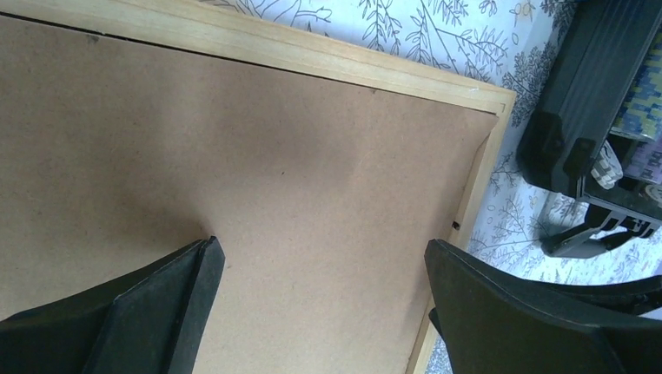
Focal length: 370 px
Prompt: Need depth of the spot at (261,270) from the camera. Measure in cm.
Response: 17.1cm.

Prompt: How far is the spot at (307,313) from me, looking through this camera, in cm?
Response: 19.8cm.

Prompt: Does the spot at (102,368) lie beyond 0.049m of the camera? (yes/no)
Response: Yes.

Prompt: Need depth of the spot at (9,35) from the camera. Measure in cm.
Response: 9.9cm.

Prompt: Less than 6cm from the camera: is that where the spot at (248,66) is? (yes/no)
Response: No.

